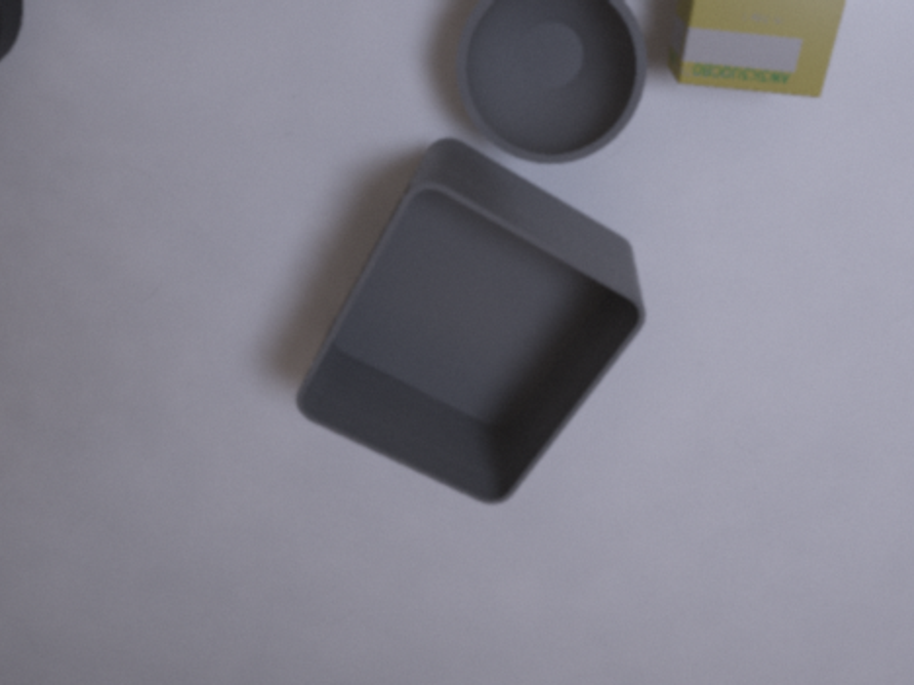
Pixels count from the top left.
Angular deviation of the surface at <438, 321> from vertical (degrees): 90
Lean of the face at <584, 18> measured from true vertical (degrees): 45
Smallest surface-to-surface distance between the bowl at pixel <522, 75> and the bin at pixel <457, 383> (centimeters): 1.7
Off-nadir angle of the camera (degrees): 30
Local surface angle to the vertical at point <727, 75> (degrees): 90
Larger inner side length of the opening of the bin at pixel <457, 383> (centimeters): 13.9
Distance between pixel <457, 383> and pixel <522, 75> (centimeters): 18.0
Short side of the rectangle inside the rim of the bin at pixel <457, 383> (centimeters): 11.8
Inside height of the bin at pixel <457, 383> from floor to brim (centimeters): 6.7
